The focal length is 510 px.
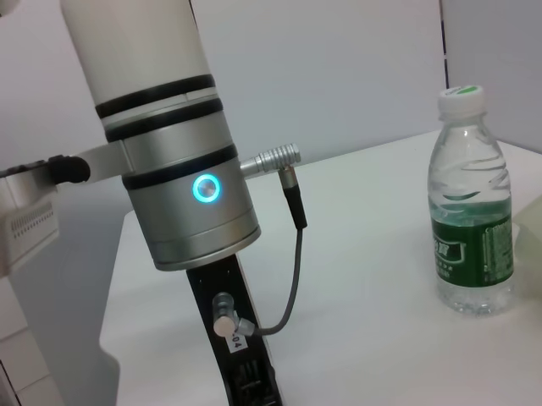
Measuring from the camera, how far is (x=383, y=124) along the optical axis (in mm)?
913

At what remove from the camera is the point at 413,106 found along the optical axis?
0.910 m

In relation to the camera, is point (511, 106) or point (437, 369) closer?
point (437, 369)

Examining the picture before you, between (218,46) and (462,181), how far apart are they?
0.558m

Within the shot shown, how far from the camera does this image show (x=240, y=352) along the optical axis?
294 mm

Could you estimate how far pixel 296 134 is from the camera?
895mm

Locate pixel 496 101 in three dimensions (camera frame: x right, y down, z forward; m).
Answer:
(0.337, -0.157, 0.792)

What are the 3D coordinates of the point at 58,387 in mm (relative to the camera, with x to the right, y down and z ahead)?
(-397, 334, 942)

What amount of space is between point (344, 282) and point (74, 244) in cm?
54.4

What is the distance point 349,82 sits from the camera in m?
0.878

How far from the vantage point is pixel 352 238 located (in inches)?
23.17

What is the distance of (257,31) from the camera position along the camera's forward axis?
827mm

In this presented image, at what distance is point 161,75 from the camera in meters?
0.244

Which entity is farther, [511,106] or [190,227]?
[511,106]

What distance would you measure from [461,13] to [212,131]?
0.694 metres

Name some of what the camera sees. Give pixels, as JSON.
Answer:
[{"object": "water bottle", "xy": [470, 212]}]

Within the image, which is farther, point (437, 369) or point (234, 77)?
point (234, 77)

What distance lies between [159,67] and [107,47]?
2.5 centimetres
